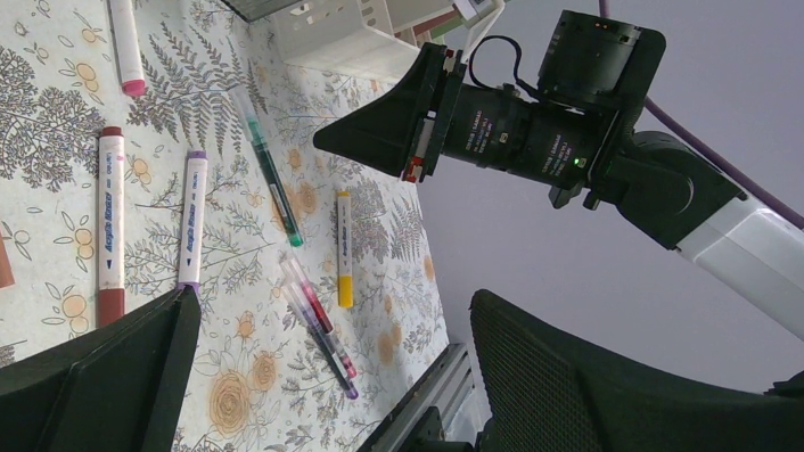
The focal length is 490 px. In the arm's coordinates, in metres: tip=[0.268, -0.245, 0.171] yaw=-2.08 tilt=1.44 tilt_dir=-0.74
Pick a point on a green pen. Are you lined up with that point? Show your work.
Green pen: pixel (240, 97)
Where the gripper would land, going straight down: (28, 346)
Error right in the picture ≈ 0.113 m
Error up in the picture ≈ 0.226 m
Picture right, in the arm's axes = (cos(yaw), sin(yaw)) = (cos(-2.08), sin(-2.08)) = (-0.487, -0.873)
Picture up, in the arm's axes = (-sin(yaw), cos(yaw)) = (0.873, -0.487)
Move = error right * picture right + error up * picture up = 0.113 * (-0.487, -0.873) + 0.226 * (0.873, -0.487) = (0.142, -0.209) m
Goal = tip + move = (0.268, -0.245) + (0.142, -0.209) = (0.410, -0.454) m
Length of the move = sqrt(0.142^2 + (-0.209)^2) = 0.253 m
Lined up (within 0.02 m)? 0.253 >= 0.02, so no
